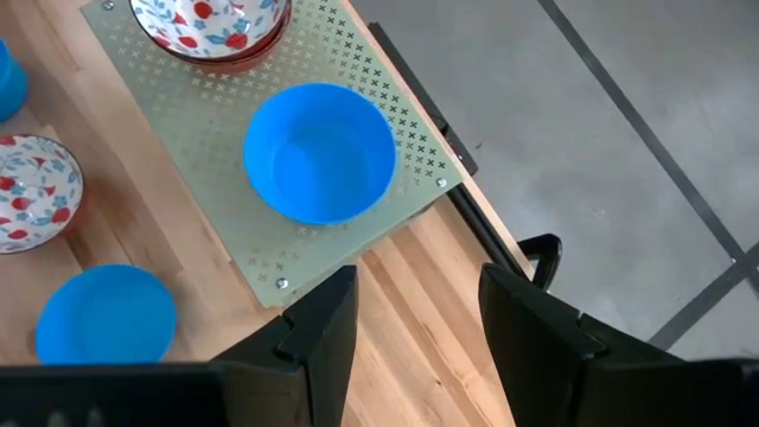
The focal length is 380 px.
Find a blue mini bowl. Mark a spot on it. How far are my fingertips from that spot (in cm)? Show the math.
Where the fingertips would meet: at (422, 279), depth ~ 10.9 cm
Blue mini bowl: at (317, 151), depth ~ 34.9 cm
Ahead = object depth - fingertip depth = 34.9 - 10.9 = 24.0 cm
Right of the fingertips ~ -7.2 cm
Down from the fingertips ~ -7.6 cm
Straight-line distance = sqrt(ahead**2 + right**2 + down**2) = sqrt(24.0**2 + (-7.2)**2 + (-7.6)**2) = 26.2 cm
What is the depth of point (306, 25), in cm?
38.0
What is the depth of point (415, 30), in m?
1.60
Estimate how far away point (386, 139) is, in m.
0.32
